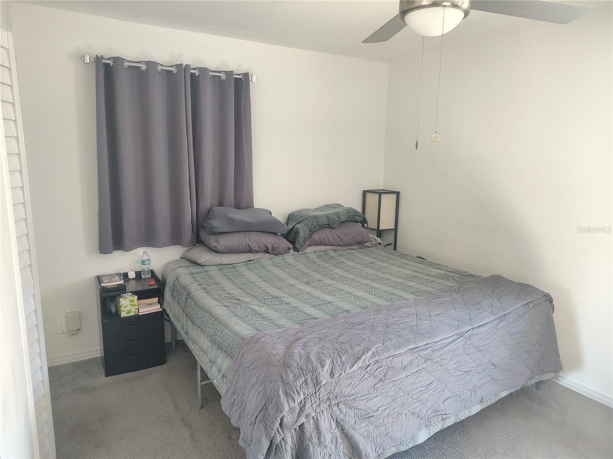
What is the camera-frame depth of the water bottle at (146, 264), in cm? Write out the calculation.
Edge pixels: (145, 250), (146, 278)
Physical size across the view ≈ 21.5 cm
Size in pixels = sqrt((146 - 145)^2 + (278 - 250)^2) = 28 px
Focal length ≈ 420 px
Depth = focal length * physical size / size in pixels = 420 * 21.5 / 28 = 322.5 cm
